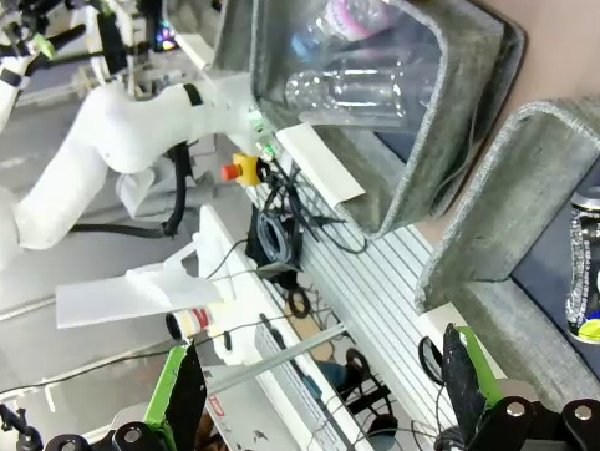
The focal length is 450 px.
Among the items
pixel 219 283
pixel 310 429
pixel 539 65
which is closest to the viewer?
pixel 539 65

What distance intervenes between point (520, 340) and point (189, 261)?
1.039 m

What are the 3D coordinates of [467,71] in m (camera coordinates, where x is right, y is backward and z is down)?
(0.116, -0.290, -0.108)

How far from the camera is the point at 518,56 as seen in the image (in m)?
0.308

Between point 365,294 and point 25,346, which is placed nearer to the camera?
point 365,294

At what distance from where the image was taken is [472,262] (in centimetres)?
37.5

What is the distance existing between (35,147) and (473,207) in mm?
3219

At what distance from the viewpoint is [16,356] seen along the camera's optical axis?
2.097 meters

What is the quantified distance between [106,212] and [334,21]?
2.566 m

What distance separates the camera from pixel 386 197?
44.7cm

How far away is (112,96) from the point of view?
70.9 cm

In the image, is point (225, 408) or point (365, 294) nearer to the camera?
point (365, 294)

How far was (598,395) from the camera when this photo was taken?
0.307m

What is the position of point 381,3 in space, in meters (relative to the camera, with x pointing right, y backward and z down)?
(0.070, -0.359, -0.194)

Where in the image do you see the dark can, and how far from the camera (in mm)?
(598, 265), 270 mm

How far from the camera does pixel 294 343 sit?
85.2cm

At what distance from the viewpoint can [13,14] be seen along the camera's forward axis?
0.508 meters

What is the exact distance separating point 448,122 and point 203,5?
0.567 meters
